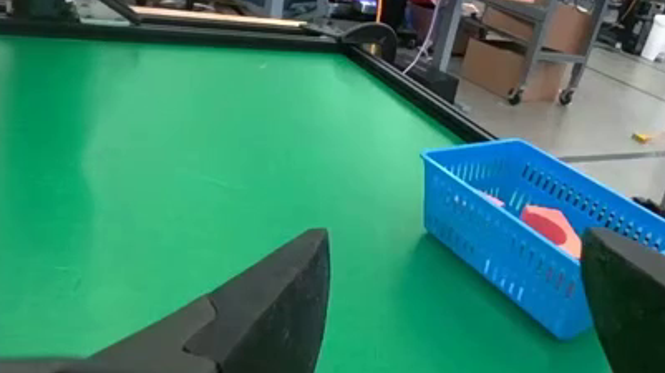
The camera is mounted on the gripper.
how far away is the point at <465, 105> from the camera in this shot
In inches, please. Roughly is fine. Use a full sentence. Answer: From the lens, the point at <465, 105> is about 129 in away.
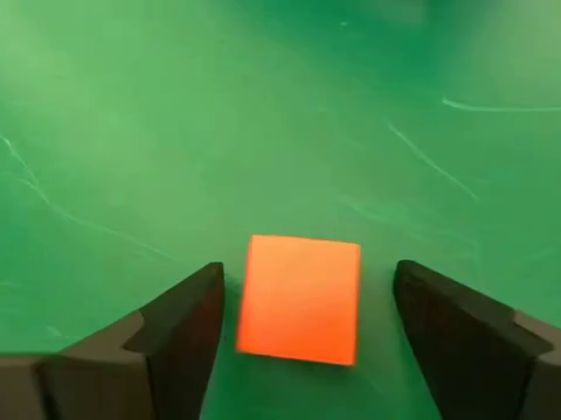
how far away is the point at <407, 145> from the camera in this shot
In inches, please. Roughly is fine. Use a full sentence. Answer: From the lens, the point at <407, 145> is about 5 in away.
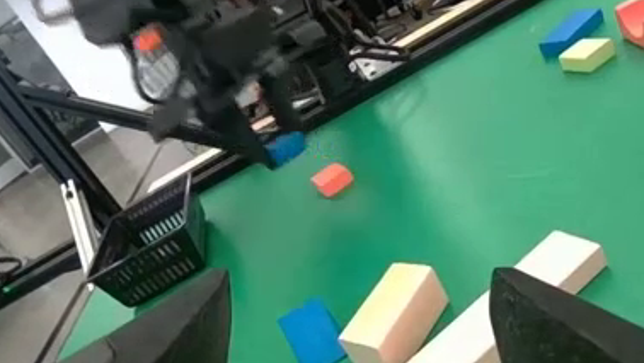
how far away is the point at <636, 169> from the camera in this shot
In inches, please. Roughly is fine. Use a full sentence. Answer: From the lens, the point at <636, 169> is about 13 in away.
